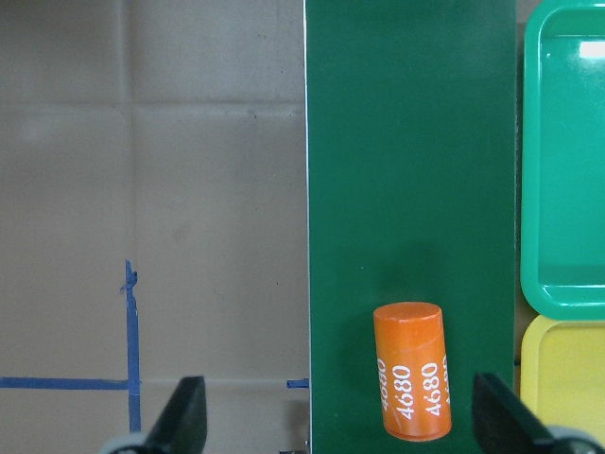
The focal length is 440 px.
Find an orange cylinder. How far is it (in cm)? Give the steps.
Position in the image: (408, 328)
Edge pixels: (378, 374), (446, 368)
Size in the image = sqrt((446 - 378)^2 + (374 - 368)^2) = 68 px
Physical size: about 4.4 cm
Distance from the camera = focal length * physical size / size in the image = 440 * 4.4 / 68 = 28.5 cm
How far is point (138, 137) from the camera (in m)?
0.384
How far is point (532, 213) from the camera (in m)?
0.355
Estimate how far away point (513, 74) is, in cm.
30.7
